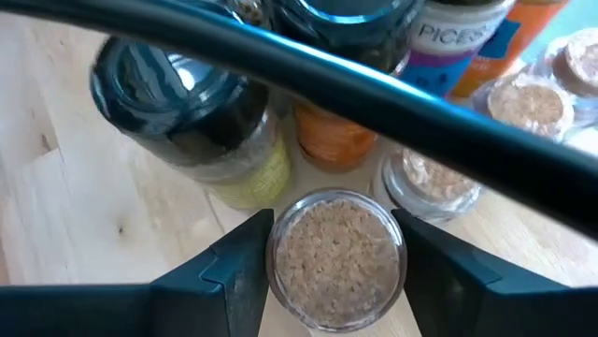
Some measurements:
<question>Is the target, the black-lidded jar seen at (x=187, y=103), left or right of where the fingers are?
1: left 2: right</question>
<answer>1</answer>
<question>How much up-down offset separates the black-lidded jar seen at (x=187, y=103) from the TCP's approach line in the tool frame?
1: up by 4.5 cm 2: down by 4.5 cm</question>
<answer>1</answer>
